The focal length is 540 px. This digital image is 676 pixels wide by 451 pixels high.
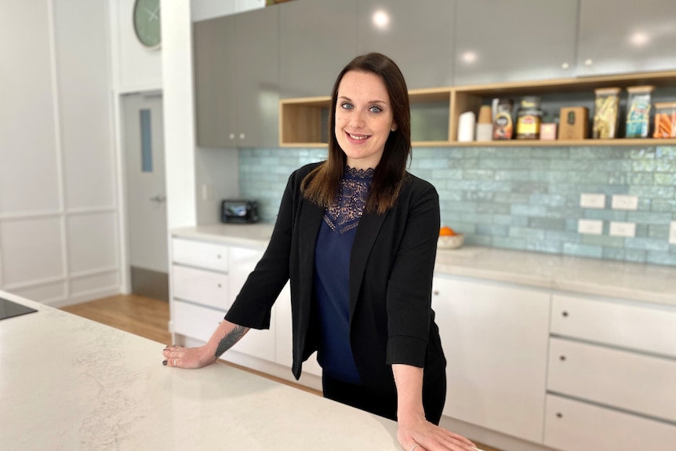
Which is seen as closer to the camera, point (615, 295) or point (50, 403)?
point (50, 403)

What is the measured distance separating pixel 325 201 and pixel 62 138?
424cm

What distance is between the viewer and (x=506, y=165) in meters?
3.09

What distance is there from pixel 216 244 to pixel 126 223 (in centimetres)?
211

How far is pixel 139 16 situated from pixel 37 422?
452 centimetres

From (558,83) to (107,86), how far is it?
414 centimetres

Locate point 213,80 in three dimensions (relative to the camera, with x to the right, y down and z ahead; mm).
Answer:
(-909, -1061, 3945)

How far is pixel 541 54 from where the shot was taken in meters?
2.59

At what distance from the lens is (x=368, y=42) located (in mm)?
3135

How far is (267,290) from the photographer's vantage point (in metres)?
1.43

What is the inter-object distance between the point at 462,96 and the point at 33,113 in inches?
144

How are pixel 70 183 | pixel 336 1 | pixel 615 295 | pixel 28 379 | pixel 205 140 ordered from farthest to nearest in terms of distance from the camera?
pixel 70 183, pixel 205 140, pixel 336 1, pixel 615 295, pixel 28 379

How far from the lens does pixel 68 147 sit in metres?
4.85

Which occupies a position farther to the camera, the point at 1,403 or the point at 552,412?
the point at 552,412

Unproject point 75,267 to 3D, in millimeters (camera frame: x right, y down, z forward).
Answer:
(-2445, 387, 5031)

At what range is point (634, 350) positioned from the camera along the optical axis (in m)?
2.22

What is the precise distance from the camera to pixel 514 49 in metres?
2.66

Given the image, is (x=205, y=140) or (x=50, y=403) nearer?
(x=50, y=403)

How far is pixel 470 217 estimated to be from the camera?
324cm

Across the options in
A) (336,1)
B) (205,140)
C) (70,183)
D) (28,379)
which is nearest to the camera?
(28,379)

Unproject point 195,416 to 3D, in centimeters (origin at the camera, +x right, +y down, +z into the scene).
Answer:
(-29, 39, 110)

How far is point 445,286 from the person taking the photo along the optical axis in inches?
105

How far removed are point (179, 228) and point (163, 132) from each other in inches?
56.1
